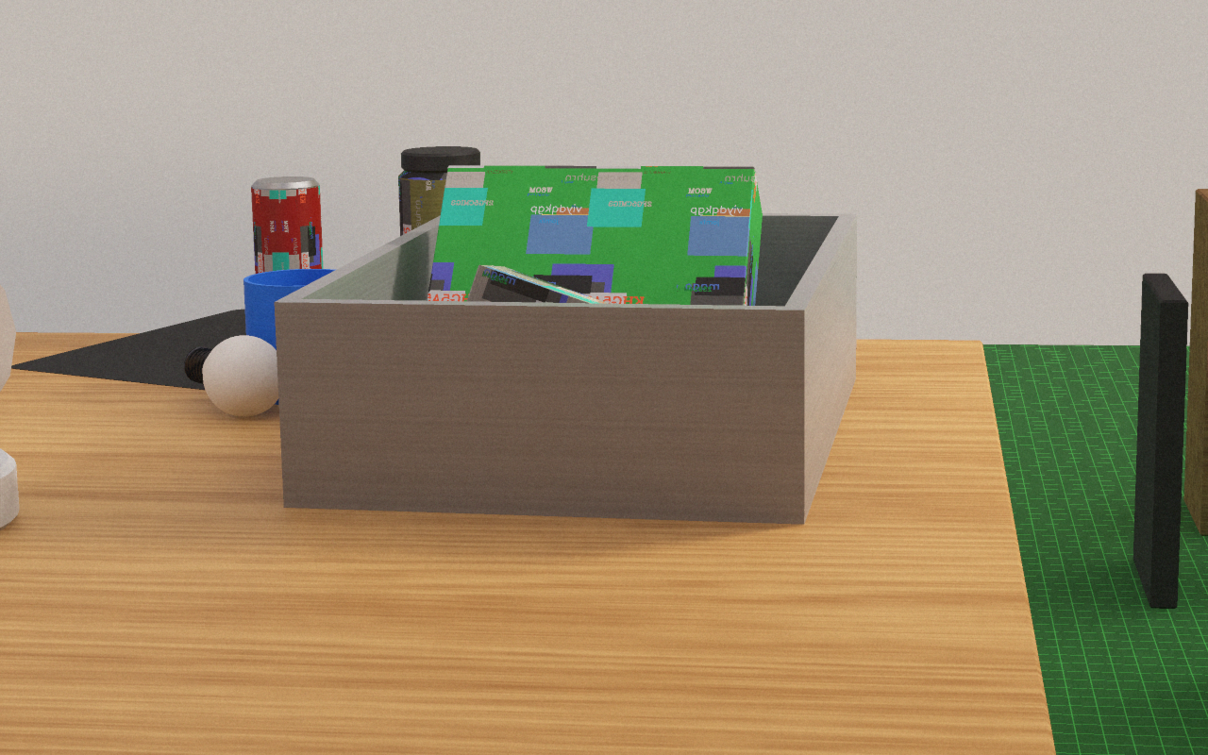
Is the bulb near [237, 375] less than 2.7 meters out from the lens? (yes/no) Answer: Yes.
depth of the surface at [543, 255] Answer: 1.45 meters.
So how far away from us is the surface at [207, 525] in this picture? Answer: 1.25 meters.
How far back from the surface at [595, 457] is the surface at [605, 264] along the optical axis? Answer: 0.19 meters.
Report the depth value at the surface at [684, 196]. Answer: 1.45 meters.
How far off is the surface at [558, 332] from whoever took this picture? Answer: 1.24 meters.
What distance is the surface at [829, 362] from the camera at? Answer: 1.38 meters.
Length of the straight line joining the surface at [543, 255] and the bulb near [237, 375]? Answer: 0.23 meters.
